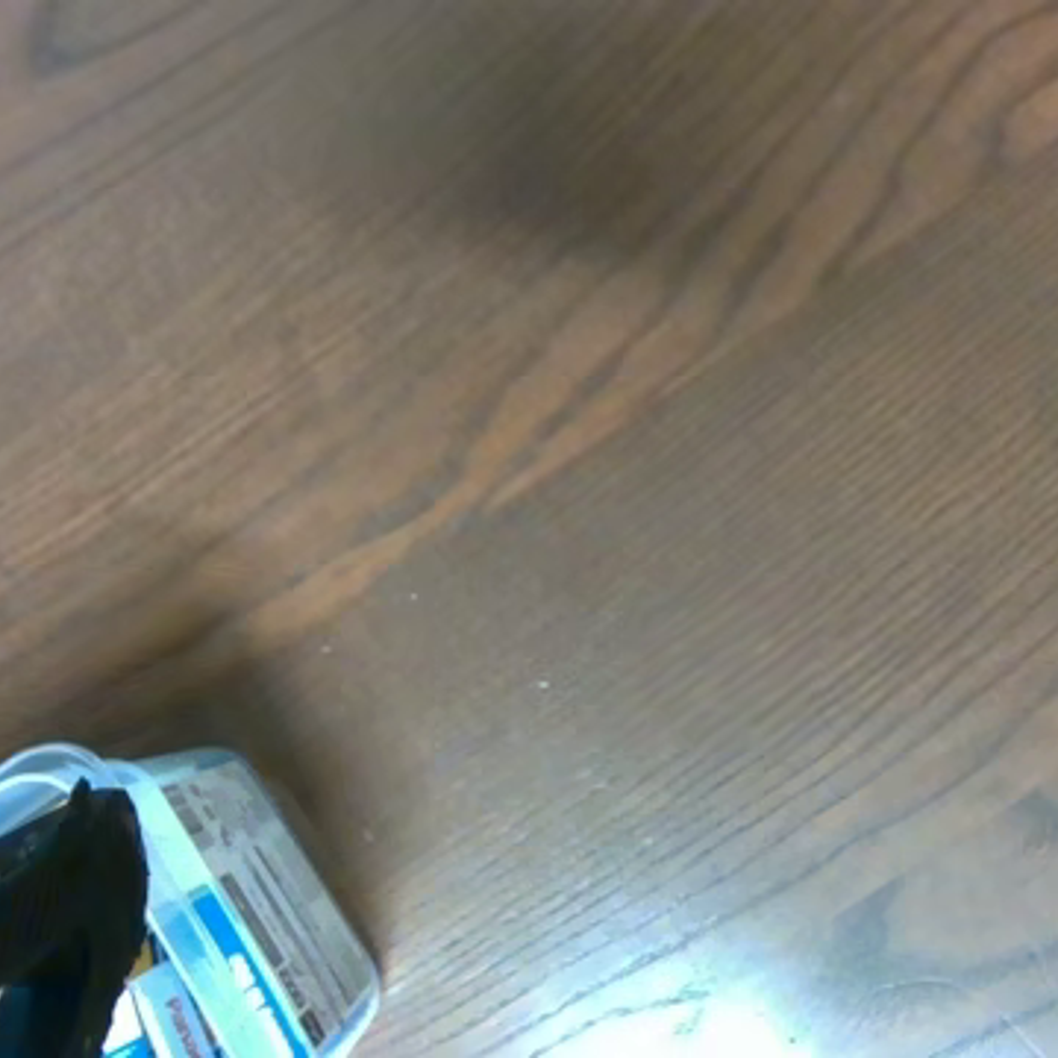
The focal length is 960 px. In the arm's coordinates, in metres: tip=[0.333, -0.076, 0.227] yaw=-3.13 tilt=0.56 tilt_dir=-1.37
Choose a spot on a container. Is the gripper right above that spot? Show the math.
Container: at (254, 936)
Going straight down, the gripper lands at: (694, 709)
Error right in the picture ≈ -0.124 m
Error up in the picture ≈ -0.063 m
Picture right, in the arm's axes = (cos(yaw), sin(yaw)) = (cos(-3.13), sin(-3.13)) = (-1.000, -0.012)
Picture up, in the arm's axes = (-sin(yaw), cos(yaw)) = (0.012, -1.000)
Move = error right · picture right + error up · picture up = -0.124 · (-1.000, -0.012) + (-0.063) · (0.012, -1.000) = (0.123, 0.064) m
Goal = tip + move = (0.333, -0.076) + (0.123, 0.064) = (0.456, -0.012) m
Length of the move = √(0.123² + 0.064²) = 0.139 m
Lined up (within 0.02 m)? 0.139 ≥ 0.02, so no
